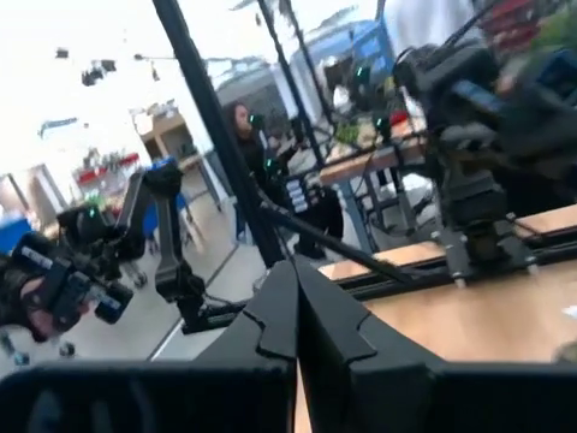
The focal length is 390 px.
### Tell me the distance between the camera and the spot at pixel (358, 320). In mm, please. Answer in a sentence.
Measured from the camera, the spot at pixel (358, 320) is 73 mm away.

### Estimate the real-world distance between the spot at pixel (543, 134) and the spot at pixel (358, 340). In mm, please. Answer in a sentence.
The vector from the spot at pixel (543, 134) to the spot at pixel (358, 340) has a length of 347 mm.

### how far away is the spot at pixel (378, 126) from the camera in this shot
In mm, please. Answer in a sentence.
As far as I can tell, the spot at pixel (378, 126) is 2079 mm from the camera.

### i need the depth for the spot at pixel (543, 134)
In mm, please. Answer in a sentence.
The distance between the lens and the spot at pixel (543, 134) is 335 mm.

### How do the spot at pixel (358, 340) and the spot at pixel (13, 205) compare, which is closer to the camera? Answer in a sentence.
Of the spot at pixel (358, 340) and the spot at pixel (13, 205), the one in front from the camera's view is the spot at pixel (358, 340).

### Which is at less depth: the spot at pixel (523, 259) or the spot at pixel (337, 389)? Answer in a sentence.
From the camera's viewpoint, the closer of the spot at pixel (523, 259) and the spot at pixel (337, 389) is the spot at pixel (337, 389).

